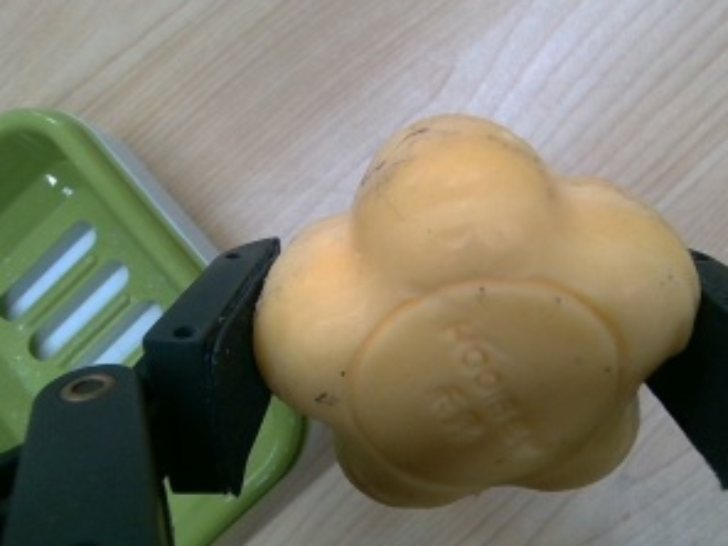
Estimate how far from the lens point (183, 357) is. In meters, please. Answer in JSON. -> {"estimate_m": 0.07}
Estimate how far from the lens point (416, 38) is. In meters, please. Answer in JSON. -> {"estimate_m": 0.17}
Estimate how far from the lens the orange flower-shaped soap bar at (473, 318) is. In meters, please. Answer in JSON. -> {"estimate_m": 0.06}
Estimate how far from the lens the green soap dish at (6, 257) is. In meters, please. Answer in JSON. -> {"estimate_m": 0.18}
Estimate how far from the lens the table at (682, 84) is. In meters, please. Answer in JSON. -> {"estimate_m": 0.16}
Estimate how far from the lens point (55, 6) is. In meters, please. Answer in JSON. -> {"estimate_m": 0.20}
